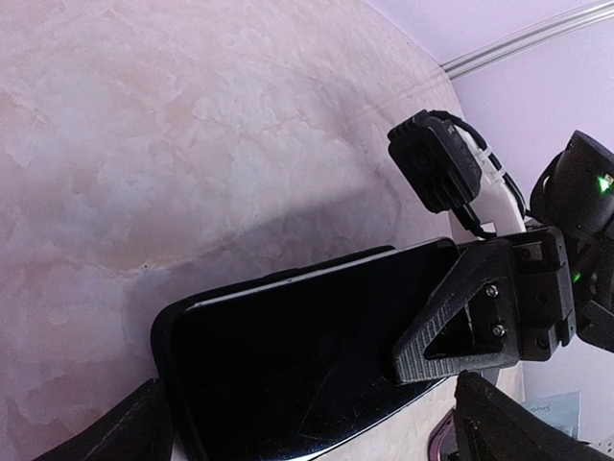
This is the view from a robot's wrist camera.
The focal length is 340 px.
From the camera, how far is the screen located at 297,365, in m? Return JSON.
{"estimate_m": 0.111}
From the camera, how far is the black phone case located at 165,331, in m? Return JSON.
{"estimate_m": 0.095}
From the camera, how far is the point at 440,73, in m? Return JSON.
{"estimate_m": 0.528}
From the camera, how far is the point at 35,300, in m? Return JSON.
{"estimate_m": 0.076}
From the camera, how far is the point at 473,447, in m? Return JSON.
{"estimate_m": 0.078}
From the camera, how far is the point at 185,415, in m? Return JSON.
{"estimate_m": 0.091}
